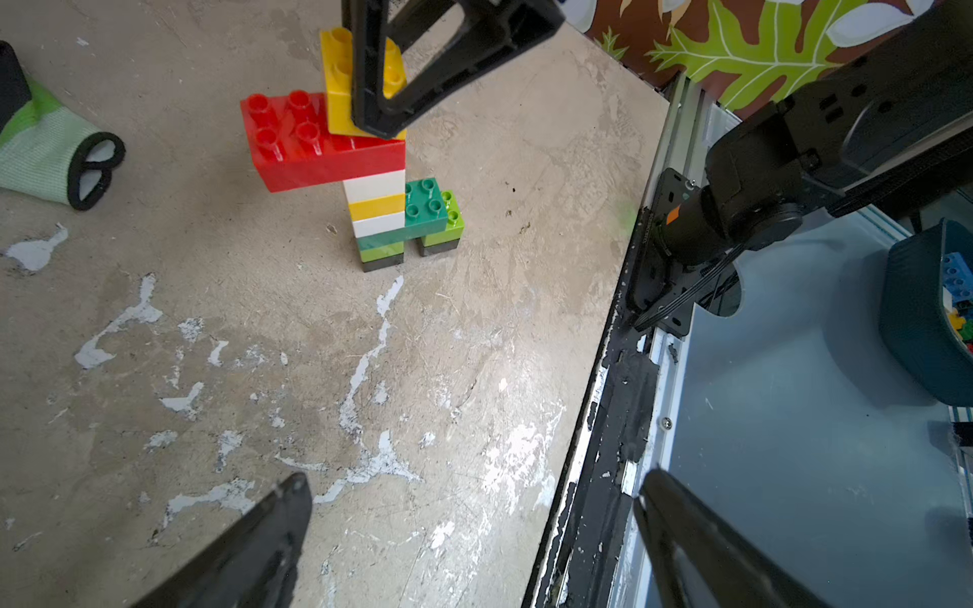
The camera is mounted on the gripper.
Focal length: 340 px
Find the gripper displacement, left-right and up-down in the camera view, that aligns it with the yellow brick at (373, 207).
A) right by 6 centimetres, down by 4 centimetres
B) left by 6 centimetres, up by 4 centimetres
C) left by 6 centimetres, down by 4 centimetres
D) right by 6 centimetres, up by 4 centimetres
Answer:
B) left by 6 centimetres, up by 4 centimetres
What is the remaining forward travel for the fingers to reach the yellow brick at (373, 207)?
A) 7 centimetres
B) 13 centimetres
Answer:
B) 13 centimetres
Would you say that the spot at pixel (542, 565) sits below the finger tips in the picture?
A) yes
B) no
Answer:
A) yes
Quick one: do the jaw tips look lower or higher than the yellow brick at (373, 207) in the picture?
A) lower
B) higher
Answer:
A) lower
